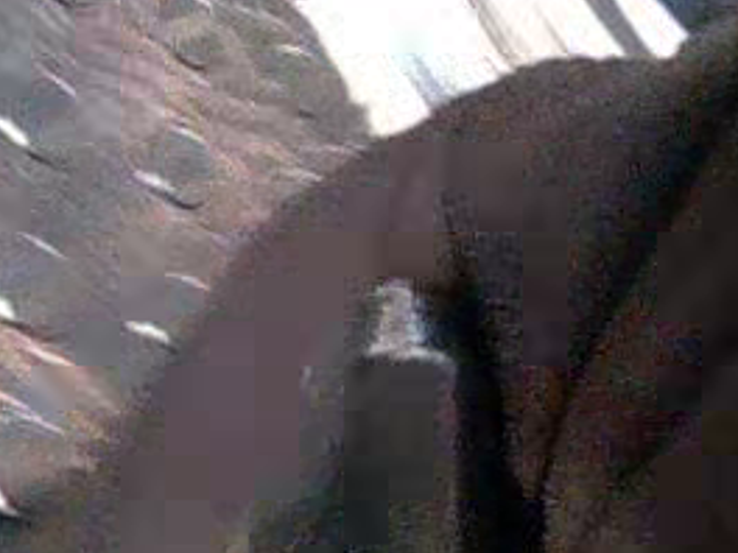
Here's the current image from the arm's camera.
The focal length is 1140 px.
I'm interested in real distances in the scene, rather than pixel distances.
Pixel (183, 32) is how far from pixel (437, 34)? 0.105m
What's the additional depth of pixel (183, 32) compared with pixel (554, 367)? 0.329m
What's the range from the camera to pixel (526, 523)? 0.069m
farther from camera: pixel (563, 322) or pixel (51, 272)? Pixel (51, 272)
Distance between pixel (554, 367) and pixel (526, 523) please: 0.011m
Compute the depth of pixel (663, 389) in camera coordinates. 0.066m
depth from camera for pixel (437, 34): 0.452m
